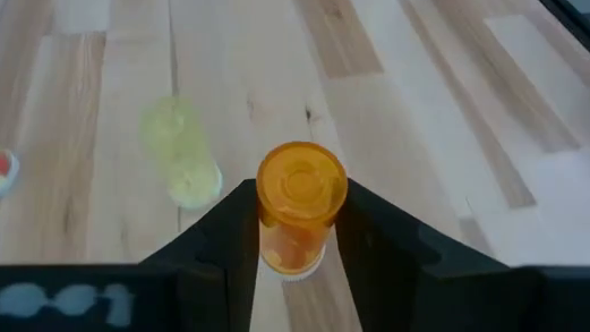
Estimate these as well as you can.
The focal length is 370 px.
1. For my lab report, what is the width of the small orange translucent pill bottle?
2.0 centimeters
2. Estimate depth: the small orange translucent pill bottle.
Estimated at 9.4 centimeters.
